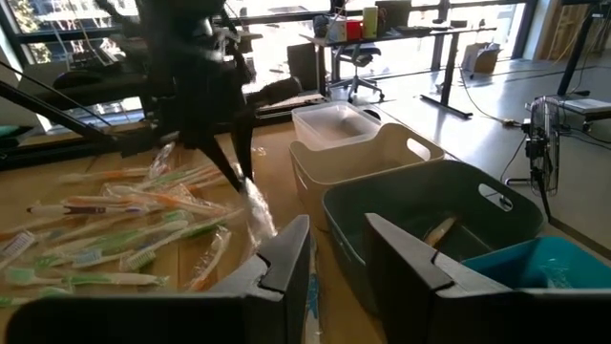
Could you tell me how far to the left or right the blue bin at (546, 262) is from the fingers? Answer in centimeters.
From here, 21.4 cm to the right.
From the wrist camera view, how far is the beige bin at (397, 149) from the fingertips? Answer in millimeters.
436 mm away.
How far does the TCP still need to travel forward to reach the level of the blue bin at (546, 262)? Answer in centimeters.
Still 15.0 cm.
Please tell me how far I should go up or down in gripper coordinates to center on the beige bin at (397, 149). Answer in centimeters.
The gripper should go 9.2 cm down.
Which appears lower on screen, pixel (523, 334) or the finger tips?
In the photo, pixel (523, 334) appears lower than the finger tips.
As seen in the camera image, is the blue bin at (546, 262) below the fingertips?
Yes.
